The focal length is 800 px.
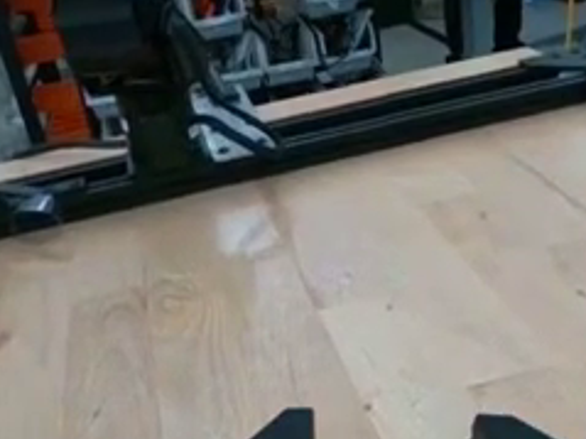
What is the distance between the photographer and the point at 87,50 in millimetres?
567

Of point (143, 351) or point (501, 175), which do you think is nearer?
point (143, 351)

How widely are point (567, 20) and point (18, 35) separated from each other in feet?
6.084

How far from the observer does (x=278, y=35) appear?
230.5 cm

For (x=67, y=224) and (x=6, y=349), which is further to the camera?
(x=67, y=224)

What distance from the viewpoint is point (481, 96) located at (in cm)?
66.9

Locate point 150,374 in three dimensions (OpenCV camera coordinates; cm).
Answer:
(-7.4, 8.1, 41.3)

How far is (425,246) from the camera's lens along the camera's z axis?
1.603 feet

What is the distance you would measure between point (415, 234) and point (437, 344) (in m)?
0.124

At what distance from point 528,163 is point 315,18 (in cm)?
177.5

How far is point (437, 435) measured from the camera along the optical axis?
0.335 meters

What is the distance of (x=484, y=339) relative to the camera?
0.393 meters

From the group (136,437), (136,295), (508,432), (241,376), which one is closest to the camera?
(508,432)

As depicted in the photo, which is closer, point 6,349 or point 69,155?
point 6,349

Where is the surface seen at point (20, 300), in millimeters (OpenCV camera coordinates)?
(-173, 52, 512)

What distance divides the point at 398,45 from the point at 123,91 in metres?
2.251

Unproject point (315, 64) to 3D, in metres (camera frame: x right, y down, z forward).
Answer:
(0.062, -0.417, 2.251)

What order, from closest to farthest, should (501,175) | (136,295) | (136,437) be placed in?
(136,437) < (136,295) < (501,175)

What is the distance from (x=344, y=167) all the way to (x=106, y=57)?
190mm

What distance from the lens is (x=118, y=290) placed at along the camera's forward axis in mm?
501

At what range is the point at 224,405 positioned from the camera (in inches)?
14.92

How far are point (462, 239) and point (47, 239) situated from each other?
29.9cm

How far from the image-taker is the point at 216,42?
2.261 metres
